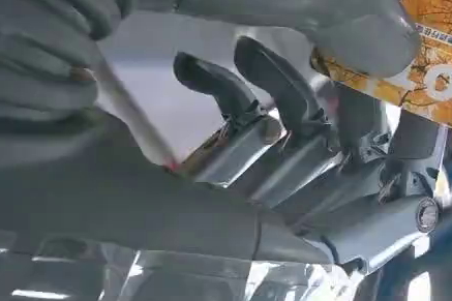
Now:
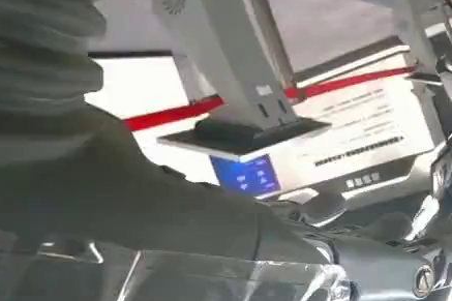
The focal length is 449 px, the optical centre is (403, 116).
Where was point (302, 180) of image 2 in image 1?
hidden
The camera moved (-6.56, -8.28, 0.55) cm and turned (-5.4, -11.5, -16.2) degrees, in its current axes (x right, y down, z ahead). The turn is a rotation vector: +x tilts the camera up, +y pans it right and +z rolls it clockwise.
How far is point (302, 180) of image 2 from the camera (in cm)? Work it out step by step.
In image 1: hidden, so can't triangulate
Depth ≈ 751.4 cm
